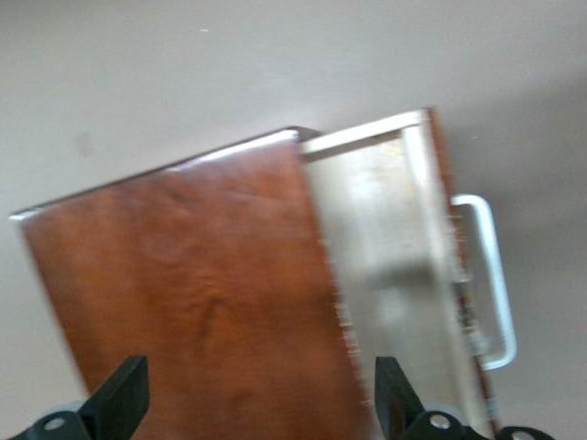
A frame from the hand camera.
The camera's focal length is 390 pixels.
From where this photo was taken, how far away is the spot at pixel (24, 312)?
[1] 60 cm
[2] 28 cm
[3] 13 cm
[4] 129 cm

[1]

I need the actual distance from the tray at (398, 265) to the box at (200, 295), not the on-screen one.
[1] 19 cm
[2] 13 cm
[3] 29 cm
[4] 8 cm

[1]

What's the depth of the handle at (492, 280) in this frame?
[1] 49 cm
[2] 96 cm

[1]

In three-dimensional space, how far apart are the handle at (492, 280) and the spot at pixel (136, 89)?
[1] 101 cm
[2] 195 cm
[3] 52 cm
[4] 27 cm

[3]

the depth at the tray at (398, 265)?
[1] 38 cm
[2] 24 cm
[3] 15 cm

[1]

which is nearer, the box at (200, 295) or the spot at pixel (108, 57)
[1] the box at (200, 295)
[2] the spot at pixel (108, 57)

[1]

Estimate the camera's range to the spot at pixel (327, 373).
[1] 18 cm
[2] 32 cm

[2]

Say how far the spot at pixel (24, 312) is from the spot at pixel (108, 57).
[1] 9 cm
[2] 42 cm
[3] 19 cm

[2]

